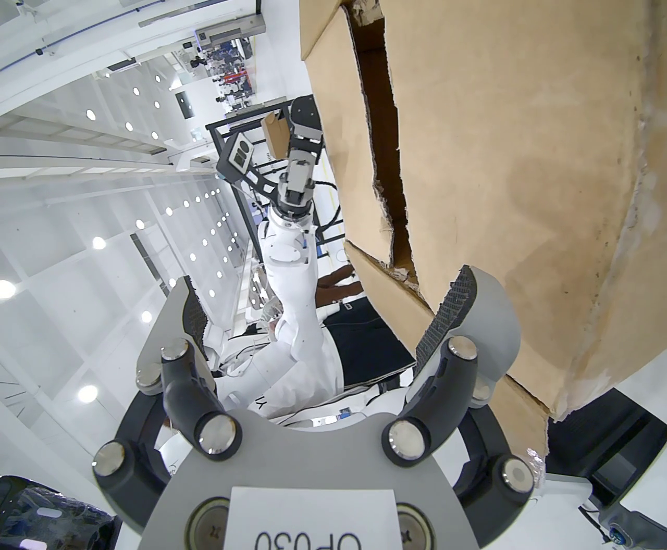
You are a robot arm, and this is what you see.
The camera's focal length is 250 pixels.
What distance separates the spot at (x=294, y=172) from the camera (cm)? Number only.
Answer:
36.1
How much distance lies between the spot at (x=300, y=192) and the spot at (x=293, y=175), point to point (cm)? Number only.
Answer:
2.6
Work out how far the spot at (x=294, y=172) is from the spot at (x=307, y=115). Measure in cm. Number only.
Answer:
8.4
What's the distance from my viewpoint to the spot at (x=300, y=192) (cm)? Number only.
Answer:
37.2
Tell me how far into the scene the spot at (x=307, y=115) sits, measured from the camera. Measure in cm. Number only.
Answer:
35.3
Quick sanity check: the spot at (x=293, y=175) more than 22 cm out from the camera? Answer yes or no.
Answer:
yes
